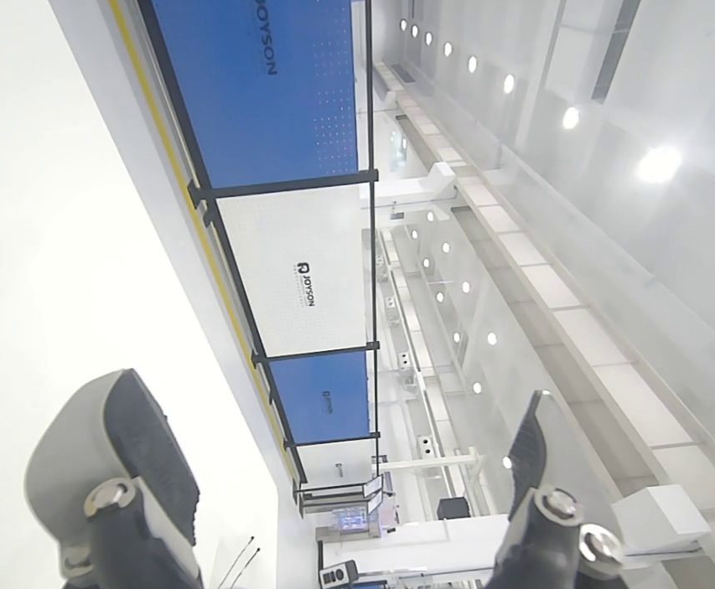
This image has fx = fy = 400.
Checking: how far is pixel (264,193) from my camera right now?
Close to 7.3 ft.
Estimate the distance between the camera and pixel (712,307).
9.8 ft, roughly.
distance pixel (481,374) and pixel (569,307)
Looks like 6.1 ft.
how far apart pixel (712,307) and pixel (624,33)
Looks like 8.1 ft.
Looking at this photo, is pixel (323,37) farther from the camera than pixel (569,307)?
nope
